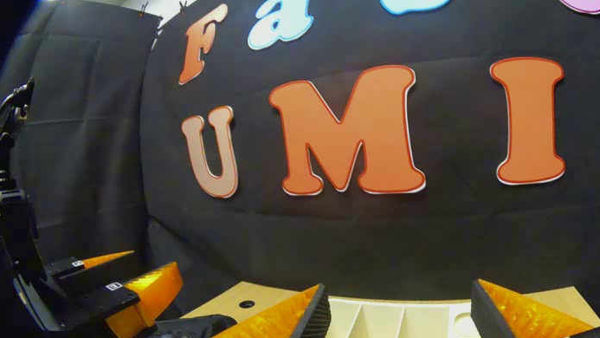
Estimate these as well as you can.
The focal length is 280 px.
Camera-to-point at 497,212 range?
1) 31.4in
2) 57.0in
3) 17.3in
4) 9.6in
Answer: 3) 17.3in
Camera-to-point at 373,242 range?
1) 9.7in
2) 37.8in
3) 24.1in
4) 15.3in
Answer: 3) 24.1in
Camera-to-point at 505,25 range?
1) 14.0in
2) 6.9in
Answer: 1) 14.0in
Camera-to-point at 512,63 range?
1) 26.6in
2) 14.3in
Answer: 2) 14.3in
Camera-to-point at 509,71 range?
1) 14.5in
2) 22.3in
3) 6.2in
4) 9.5in
Answer: 1) 14.5in
Camera-to-point at 274,244 range?
1) 30.9in
2) 61.7in
3) 122.9in
Answer: 1) 30.9in
How much is the distance from the point at 505,25 to the point at 274,244?
1) 22.9in
2) 33.0in
Answer: 2) 33.0in
